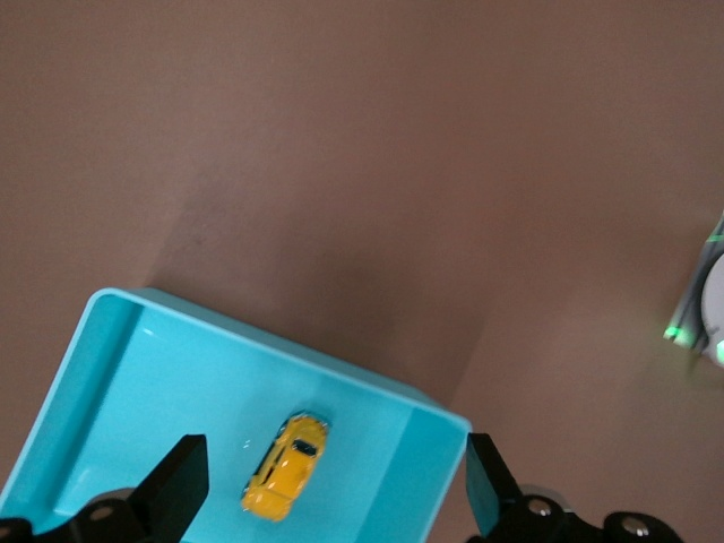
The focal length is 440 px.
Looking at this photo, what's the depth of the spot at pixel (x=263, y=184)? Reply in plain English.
Around 0.419 metres.

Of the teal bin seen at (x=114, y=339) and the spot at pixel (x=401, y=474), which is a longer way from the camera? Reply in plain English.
I think the spot at pixel (x=401, y=474).

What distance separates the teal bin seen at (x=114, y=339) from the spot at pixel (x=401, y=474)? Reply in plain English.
~0.302 metres

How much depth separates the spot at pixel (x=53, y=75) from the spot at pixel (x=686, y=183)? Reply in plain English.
My estimate is 0.169 metres.

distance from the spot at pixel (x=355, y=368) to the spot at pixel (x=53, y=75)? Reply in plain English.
approx 0.372 metres

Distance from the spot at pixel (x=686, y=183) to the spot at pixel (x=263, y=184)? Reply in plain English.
About 0.511 metres.

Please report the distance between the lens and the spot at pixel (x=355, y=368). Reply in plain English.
Around 0.436 metres.

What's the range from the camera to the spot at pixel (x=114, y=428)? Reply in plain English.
I'd say 0.405 metres.

